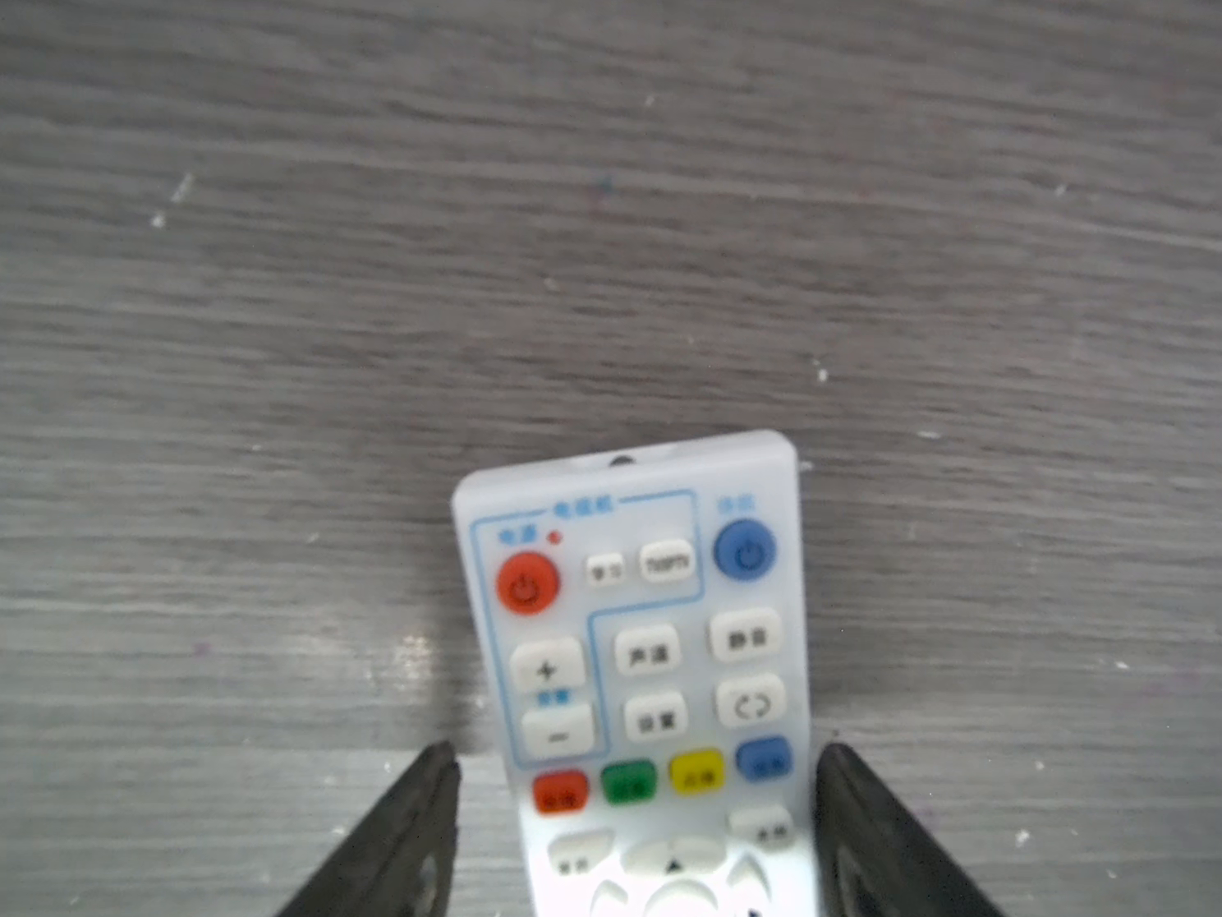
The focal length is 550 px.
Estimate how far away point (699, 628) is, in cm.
7.9
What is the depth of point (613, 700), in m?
0.080
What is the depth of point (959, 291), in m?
0.088
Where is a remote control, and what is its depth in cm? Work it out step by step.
Location: (630, 556)
Edge pixels: (499, 719), (808, 703)
Size in pixels = √((808 − 499)² + (719 − 703)²) = 309 px
Physical size ≈ 4.6 cm
Distance from the camera = focal length × physical size / size in pixels = 550 × 4.6 / 309 = 8.2 cm
